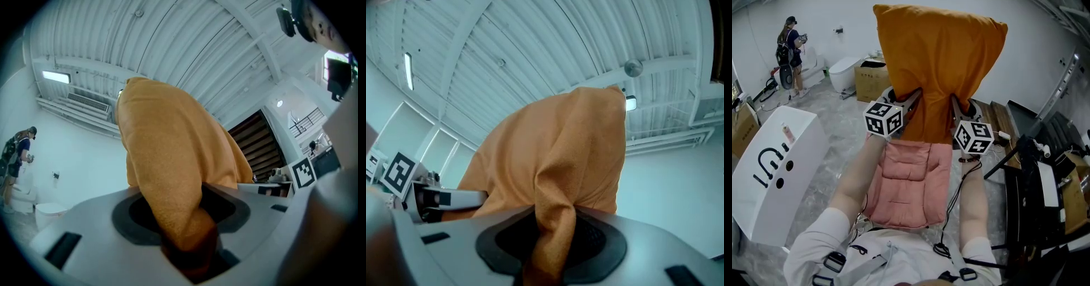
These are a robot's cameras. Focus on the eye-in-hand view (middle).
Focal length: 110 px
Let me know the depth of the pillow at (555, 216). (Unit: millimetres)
About 71 mm from the camera.

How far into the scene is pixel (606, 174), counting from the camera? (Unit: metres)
That's 0.094 m.

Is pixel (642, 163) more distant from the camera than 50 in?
Yes.

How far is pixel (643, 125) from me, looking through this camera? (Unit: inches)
Maybe 61.1 in.

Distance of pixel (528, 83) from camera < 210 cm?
Yes.

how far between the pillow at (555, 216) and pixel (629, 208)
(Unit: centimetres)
approx 217.8 cm

